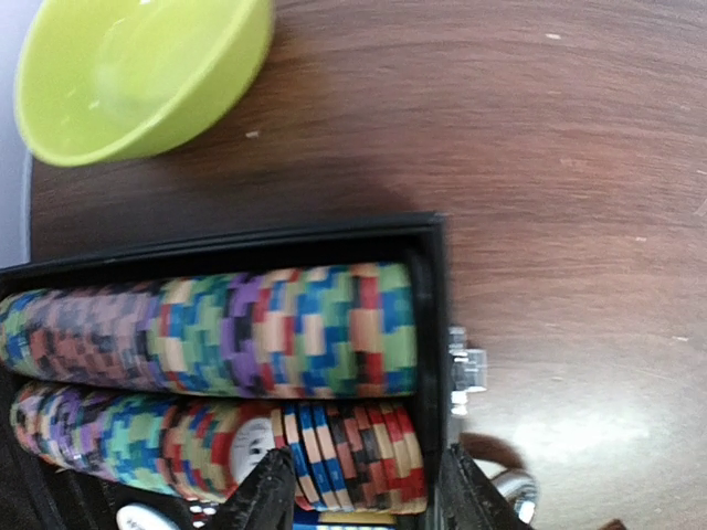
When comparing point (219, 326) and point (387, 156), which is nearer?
point (219, 326)

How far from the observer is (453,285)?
0.130 meters

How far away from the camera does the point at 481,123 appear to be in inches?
4.91

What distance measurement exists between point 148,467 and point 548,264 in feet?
0.524

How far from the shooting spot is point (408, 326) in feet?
0.292

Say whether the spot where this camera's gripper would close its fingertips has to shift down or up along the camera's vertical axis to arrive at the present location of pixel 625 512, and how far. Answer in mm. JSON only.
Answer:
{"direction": "down", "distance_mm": 67}

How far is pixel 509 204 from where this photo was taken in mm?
126

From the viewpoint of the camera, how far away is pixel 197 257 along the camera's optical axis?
11.2cm

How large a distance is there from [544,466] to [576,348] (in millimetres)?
53

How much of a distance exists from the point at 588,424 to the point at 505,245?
85 mm

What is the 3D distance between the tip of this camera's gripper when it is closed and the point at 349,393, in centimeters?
2.1

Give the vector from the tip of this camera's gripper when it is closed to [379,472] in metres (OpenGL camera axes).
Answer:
(0.003, -0.002, 0.000)

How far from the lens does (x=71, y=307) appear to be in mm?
103

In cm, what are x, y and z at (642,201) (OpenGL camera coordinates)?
(11.3, 3.0, -12.0)

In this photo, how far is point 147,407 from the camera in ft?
0.362

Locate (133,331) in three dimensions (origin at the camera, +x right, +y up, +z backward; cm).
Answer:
(-7.0, -1.7, -9.7)

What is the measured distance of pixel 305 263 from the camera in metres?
0.111

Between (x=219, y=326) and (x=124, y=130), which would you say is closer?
(x=219, y=326)

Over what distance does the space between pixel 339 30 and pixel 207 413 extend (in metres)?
0.151

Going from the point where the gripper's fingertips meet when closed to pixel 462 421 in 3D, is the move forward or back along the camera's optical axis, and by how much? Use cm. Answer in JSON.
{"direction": "forward", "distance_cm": 4.0}

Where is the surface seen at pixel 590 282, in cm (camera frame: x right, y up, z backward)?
(8.7, -0.2, -12.5)

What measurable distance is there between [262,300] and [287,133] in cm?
7.1

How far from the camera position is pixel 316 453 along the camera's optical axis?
0.314ft

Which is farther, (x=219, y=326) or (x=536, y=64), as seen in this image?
(x=536, y=64)

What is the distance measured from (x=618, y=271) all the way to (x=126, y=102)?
0.218 metres
